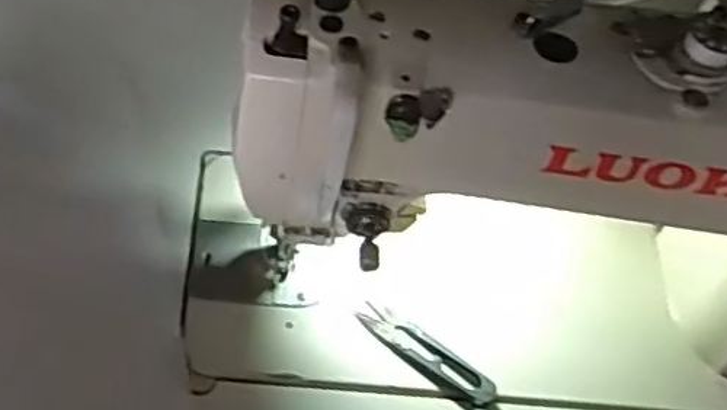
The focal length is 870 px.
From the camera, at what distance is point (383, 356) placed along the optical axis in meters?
0.58

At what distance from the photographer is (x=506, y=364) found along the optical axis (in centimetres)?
77.1

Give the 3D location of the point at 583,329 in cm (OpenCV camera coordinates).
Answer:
(16.9, 9.7, 71.4)

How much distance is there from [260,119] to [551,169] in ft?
0.48

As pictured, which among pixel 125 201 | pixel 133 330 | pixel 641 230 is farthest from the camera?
pixel 641 230

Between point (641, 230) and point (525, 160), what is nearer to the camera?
point (525, 160)

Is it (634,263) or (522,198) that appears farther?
(634,263)

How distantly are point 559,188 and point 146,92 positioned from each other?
337 millimetres

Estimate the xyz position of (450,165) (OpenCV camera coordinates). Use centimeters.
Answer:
(4.2, -2.0, 44.5)

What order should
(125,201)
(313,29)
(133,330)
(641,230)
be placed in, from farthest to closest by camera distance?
(641,230) → (125,201) → (133,330) → (313,29)

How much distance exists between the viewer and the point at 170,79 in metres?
0.65

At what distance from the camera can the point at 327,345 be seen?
0.57 m

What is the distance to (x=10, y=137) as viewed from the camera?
62.3 cm

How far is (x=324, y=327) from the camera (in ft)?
1.89

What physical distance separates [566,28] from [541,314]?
0.35 meters

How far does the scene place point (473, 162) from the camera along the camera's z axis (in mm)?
442

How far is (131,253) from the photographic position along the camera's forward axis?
581 millimetres

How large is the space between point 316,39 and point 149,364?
24.6 centimetres

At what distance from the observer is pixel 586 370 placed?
2.338ft

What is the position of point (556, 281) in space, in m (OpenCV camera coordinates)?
(0.152, 0.061, 0.732)

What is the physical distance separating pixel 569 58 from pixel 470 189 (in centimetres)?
7.9

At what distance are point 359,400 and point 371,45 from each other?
249 millimetres
